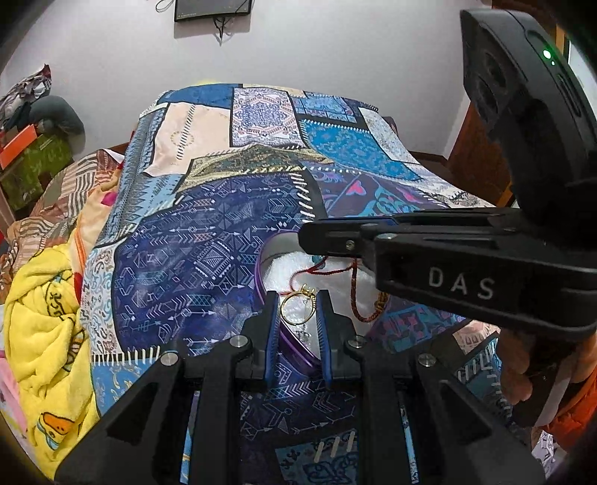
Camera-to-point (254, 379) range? That's 6.6 centimetres.
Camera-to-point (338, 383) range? That's 6.5 centimetres.
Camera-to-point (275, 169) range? That's 26.7 centimetres.
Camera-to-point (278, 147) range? That's 43.3 centimetres.
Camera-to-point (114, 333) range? That's 14.1 centimetres.
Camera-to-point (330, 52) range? That's 101.5 centimetres.
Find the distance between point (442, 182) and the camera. 47.6 centimetres, roughly.
